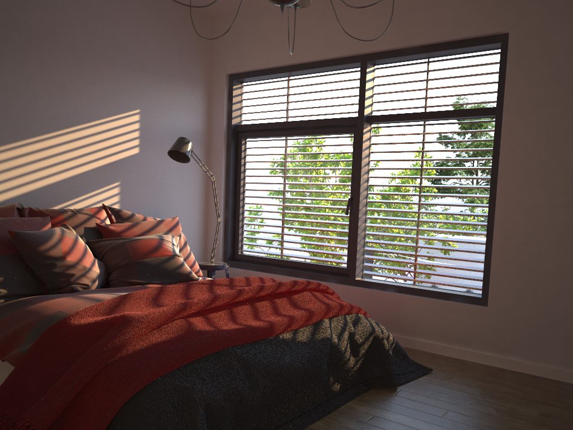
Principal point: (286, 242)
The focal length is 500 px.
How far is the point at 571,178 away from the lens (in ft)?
10.6

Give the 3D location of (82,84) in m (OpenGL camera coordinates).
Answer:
(-1.61, 1.24, -3.92)

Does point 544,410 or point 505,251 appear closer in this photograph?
point 544,410

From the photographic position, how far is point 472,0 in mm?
3535

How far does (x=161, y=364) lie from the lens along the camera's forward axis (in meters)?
1.94

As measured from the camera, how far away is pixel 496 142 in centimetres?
354

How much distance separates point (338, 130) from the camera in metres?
4.36

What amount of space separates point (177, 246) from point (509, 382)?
8.27 feet

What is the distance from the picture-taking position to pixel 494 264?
3535 millimetres

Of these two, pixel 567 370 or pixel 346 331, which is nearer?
pixel 346 331

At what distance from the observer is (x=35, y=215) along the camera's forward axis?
11.3 feet

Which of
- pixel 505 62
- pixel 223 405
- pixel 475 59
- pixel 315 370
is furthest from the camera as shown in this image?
pixel 475 59

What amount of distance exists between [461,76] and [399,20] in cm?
65

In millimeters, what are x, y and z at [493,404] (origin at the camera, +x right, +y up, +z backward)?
(1199, -940, -2873)

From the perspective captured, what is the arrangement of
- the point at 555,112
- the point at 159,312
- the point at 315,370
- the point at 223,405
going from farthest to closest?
the point at 555,112, the point at 315,370, the point at 159,312, the point at 223,405

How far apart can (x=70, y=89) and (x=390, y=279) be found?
9.77ft

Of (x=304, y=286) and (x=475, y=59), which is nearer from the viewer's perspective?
(x=304, y=286)

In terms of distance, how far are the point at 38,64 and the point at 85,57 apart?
1.33 ft

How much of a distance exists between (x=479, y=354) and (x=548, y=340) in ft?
1.57

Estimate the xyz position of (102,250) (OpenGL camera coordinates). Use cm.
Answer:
(-129, -6, -346)

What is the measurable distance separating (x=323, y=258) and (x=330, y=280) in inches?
10.6

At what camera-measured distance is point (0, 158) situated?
3.47 metres

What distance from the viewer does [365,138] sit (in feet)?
13.7
